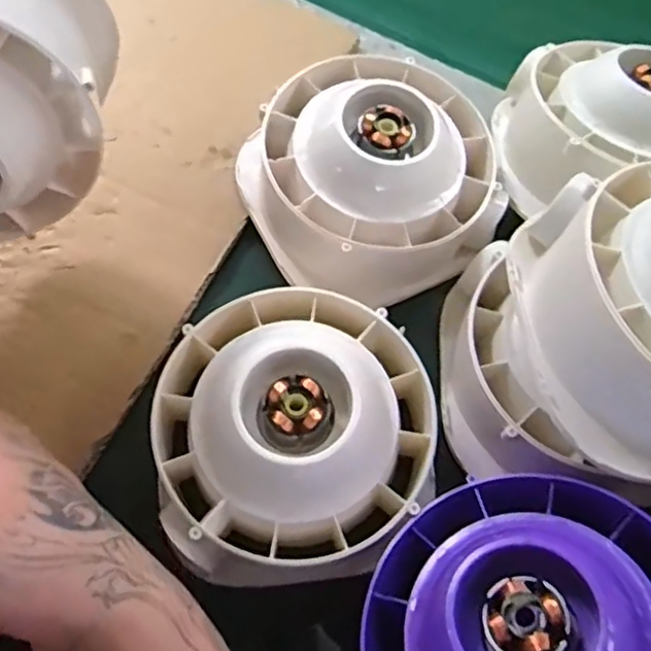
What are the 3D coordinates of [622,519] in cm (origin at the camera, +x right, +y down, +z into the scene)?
(11.7, 7.6, 25.9)

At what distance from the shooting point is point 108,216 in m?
0.386

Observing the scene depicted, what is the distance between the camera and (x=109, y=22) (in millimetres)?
292

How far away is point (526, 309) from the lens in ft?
0.968

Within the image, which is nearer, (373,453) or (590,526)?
(590,526)

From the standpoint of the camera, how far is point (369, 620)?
26.8 cm

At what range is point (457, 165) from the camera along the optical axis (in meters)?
0.354

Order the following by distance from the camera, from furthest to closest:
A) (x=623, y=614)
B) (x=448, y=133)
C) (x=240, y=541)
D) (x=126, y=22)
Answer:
1. (x=126, y=22)
2. (x=448, y=133)
3. (x=240, y=541)
4. (x=623, y=614)

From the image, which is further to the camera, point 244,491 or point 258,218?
point 258,218

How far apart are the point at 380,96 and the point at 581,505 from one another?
224 mm

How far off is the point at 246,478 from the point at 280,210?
0.163 m

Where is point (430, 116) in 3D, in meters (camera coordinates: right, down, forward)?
(0.055, -0.110, 0.345)

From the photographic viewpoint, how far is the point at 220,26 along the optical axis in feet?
1.486

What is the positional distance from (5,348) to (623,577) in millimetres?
313

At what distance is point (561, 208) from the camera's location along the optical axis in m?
0.293

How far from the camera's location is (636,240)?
27.2 centimetres

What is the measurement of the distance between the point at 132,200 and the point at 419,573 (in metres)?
0.265

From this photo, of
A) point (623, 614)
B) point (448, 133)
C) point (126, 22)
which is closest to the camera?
point (623, 614)

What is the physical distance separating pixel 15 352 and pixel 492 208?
27.1cm

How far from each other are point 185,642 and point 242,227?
0.230 metres

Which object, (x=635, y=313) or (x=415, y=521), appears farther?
(x=415, y=521)

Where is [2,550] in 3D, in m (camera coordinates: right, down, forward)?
(-0.103, 0.072, 0.210)

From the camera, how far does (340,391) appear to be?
307 millimetres
